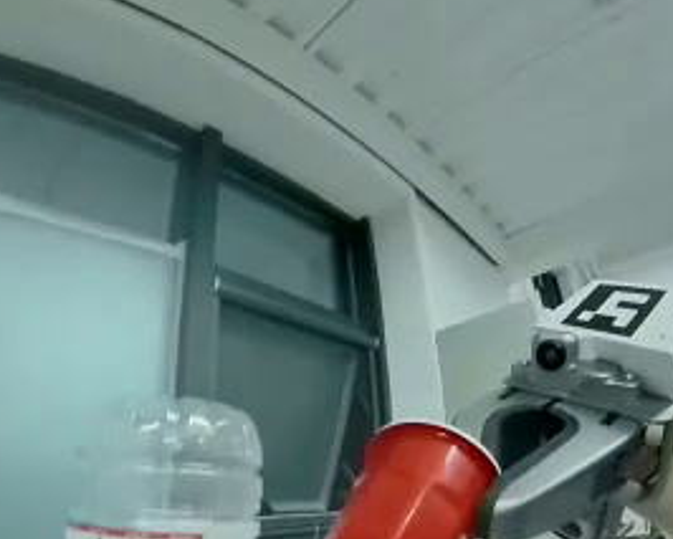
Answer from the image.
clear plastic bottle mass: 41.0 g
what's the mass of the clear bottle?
41.0 g
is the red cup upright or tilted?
tilted
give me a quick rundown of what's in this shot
A robot gripper with a camera and a black-and-white marker is at a tilted red cup, next to a clear plastic bottle, with dark-framed windows and a white ceiling behind.
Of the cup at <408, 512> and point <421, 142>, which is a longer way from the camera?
point <421, 142>
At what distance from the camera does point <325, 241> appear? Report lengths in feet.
6.6
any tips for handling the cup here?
Grip it gently, since thin cup walls can buckle if squeezed too hard.
